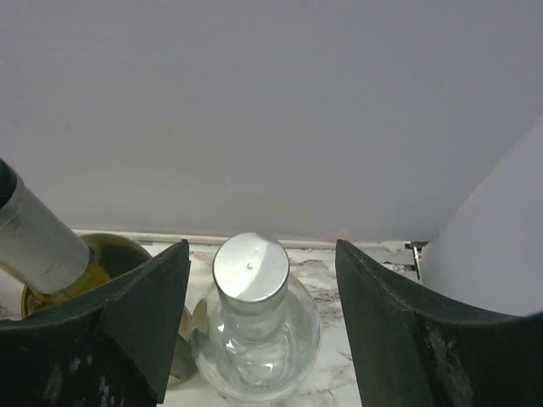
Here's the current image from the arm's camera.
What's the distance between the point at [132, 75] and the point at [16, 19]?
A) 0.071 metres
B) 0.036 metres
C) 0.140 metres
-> A
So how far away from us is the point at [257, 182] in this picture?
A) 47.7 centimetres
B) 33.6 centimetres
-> B
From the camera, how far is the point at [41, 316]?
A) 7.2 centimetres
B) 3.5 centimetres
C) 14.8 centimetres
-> A
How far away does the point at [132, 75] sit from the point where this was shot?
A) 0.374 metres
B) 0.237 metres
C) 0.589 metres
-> B
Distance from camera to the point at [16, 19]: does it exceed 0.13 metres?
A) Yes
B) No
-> A
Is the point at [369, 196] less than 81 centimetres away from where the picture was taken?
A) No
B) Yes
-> B
